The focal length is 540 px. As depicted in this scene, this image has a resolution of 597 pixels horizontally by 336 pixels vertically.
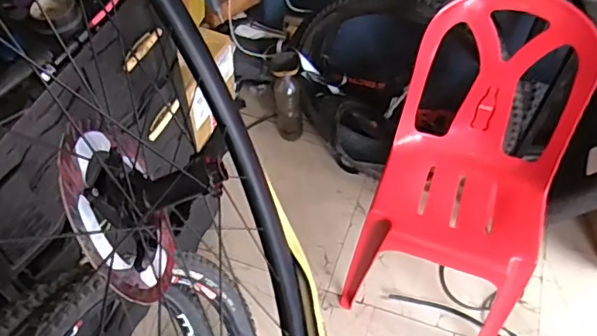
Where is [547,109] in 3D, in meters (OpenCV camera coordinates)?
(0.688, -0.161, 1.535)

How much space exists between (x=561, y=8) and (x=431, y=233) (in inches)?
21.88

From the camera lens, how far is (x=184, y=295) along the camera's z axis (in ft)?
4.05

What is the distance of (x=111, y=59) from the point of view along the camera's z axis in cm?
105.2

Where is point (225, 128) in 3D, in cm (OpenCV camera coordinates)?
(-9.2, -5.0, 67.1)

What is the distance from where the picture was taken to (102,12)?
3.247 feet

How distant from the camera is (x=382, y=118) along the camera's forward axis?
1888mm

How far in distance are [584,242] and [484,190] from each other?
610 millimetres

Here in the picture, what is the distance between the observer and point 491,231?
49.93 inches

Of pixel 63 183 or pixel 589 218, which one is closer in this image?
pixel 63 183

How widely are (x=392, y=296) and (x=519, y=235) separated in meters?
0.49

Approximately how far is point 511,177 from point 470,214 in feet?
0.50

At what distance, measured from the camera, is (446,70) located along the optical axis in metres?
1.85

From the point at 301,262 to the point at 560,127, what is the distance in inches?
34.73

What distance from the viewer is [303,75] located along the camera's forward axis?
1741 millimetres

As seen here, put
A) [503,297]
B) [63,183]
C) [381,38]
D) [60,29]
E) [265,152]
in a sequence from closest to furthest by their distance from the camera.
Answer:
[63,183]
[60,29]
[503,297]
[381,38]
[265,152]

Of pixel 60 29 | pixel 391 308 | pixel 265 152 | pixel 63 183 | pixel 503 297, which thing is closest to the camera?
pixel 63 183

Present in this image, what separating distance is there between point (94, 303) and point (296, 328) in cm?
50.7

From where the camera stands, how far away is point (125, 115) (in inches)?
45.25

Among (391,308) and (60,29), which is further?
(391,308)

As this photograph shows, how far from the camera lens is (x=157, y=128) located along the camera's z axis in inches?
50.55

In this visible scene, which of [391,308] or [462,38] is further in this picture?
[462,38]

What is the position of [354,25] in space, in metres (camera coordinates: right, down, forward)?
(0.179, -0.464, 1.780)
